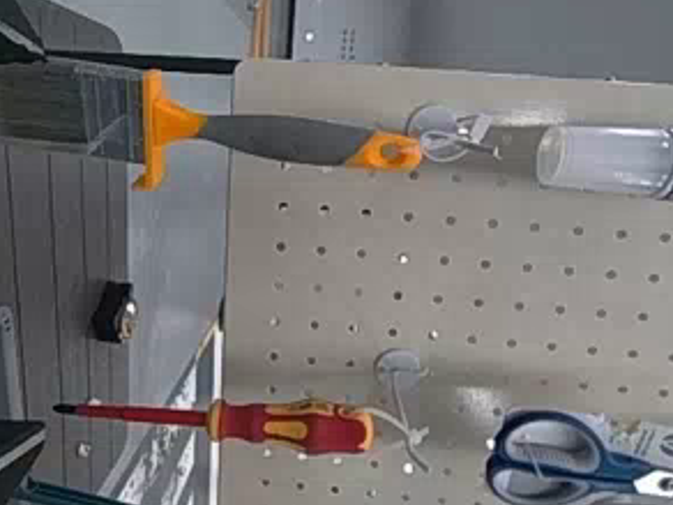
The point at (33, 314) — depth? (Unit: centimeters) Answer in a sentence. The point at (33, 314) appears at a camera distance of 57.3 centimeters.
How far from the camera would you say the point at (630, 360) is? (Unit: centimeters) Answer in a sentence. The camera sees the point at (630, 360) at a depth of 38.6 centimeters.
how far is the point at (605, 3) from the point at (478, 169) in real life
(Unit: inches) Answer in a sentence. distance from the point at (478, 169) to the point at (605, 3) is roughly 120.1 inches
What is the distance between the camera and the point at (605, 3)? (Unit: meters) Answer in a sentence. The point at (605, 3) appears at a camera distance of 2.792 meters.
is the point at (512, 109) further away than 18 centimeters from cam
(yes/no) yes
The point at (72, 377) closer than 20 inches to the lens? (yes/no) no
